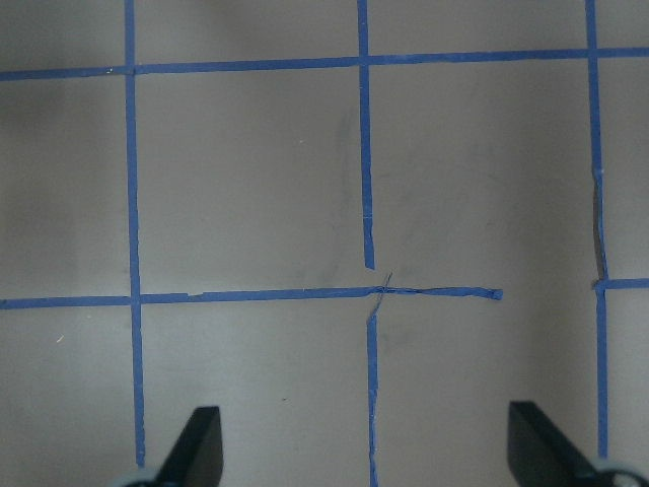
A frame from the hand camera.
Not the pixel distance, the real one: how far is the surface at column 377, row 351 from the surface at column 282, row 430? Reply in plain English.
I'd say 131 mm.
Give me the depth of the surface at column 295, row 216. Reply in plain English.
The camera is 492 mm from the surface at column 295, row 216.
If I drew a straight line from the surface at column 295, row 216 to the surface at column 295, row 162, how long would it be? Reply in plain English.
Roughly 56 mm.
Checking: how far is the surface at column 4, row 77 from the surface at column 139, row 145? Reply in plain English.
About 159 mm, straight-line.
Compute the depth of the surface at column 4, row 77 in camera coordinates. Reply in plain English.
489 mm or so.
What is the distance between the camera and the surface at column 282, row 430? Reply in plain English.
I'd estimate 497 mm.
